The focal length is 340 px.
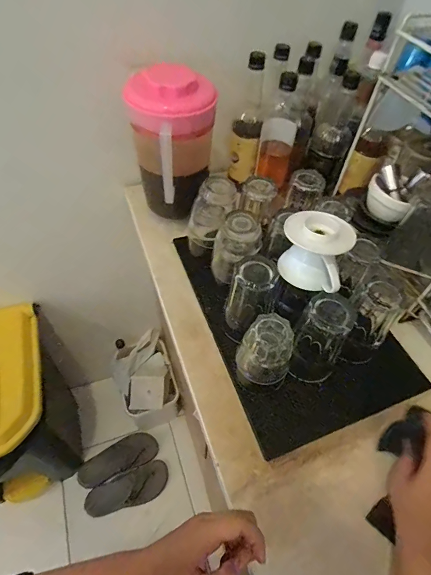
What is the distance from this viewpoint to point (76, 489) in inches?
46.46

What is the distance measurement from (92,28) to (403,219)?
1.691 feet

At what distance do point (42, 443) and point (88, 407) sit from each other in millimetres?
179

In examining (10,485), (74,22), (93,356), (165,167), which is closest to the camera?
(74,22)

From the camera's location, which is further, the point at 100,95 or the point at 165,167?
the point at 165,167

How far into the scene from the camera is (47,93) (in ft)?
1.285

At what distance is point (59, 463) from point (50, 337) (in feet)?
1.449

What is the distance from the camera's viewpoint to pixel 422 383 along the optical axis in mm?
517

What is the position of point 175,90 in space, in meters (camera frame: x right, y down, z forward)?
(-0.062, -0.313, 0.552)

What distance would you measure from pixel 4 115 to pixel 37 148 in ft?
0.297

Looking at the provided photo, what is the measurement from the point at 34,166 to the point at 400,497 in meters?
0.615

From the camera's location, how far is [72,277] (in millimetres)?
1249

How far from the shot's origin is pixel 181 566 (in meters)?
0.304

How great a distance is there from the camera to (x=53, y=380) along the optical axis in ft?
4.355

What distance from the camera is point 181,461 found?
4.103ft

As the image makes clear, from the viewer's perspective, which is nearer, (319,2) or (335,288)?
(335,288)

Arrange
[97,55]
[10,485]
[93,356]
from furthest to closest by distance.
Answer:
[93,356], [10,485], [97,55]

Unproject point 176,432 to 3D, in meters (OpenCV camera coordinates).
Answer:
(-0.145, 0.545, 1.297)

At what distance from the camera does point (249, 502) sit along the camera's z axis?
1.407 feet

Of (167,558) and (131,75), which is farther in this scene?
(131,75)

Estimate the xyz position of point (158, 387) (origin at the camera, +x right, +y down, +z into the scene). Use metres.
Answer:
(-0.186, 0.328, 1.137)

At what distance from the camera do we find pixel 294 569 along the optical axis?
1.295 feet

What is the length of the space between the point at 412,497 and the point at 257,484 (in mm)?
183
